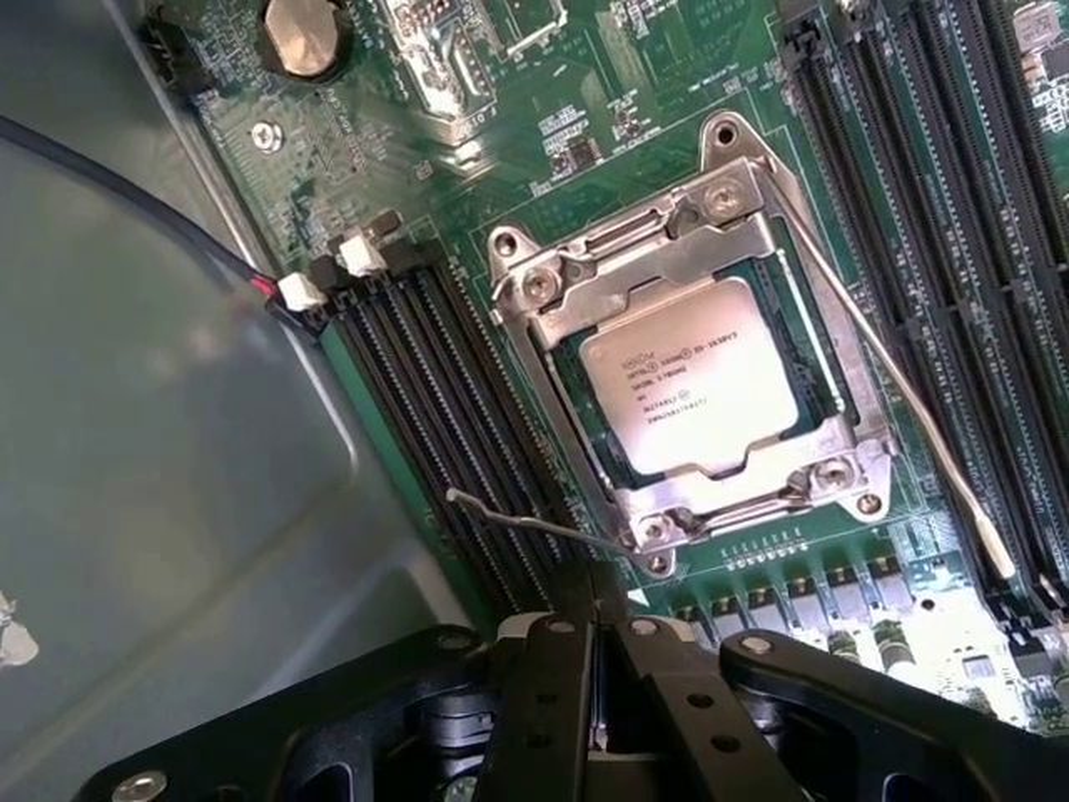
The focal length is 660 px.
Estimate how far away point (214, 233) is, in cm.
17.0
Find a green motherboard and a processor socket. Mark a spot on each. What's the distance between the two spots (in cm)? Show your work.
Green motherboard: at (455, 121), depth ≈ 15.9 cm
Processor socket: at (689, 376), depth ≈ 15.6 cm
Gap across the image ≈ 8.4 cm
Depth gap = 15.9 - 15.6 = 0.3 cm
Total distance = √(gap across the image² + depth gap²) = √(8.4² + 0.3²) = 8.4 cm
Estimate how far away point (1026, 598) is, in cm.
15.4
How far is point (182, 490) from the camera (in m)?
0.136
